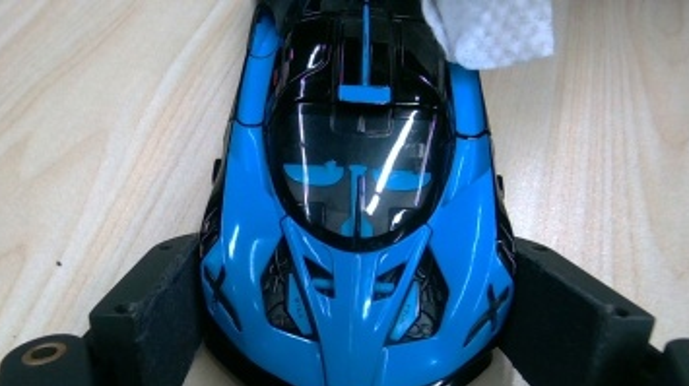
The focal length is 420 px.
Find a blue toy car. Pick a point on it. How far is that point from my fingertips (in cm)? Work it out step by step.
Where the fingertips would meet: at (344, 260), depth ≈ 11.4 cm
Blue toy car: at (358, 239), depth ≈ 7.8 cm
Ahead = object depth - fingertip depth = 7.8 - 11.4 = -3.6 cm
Right of the fingertips ≈ 0.0 cm
Down from the fingertips ≈ -0.6 cm
Distance = sqrt(ahead^2 + right^2 + down^2) = sqrt((-3.6)^2 + 0.0^2 + (-0.6)^2) = 3.6 cm
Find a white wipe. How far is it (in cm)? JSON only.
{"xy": [492, 33], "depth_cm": 9.8}
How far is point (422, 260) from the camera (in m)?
0.08
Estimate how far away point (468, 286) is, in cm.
7.6
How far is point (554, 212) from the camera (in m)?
0.12
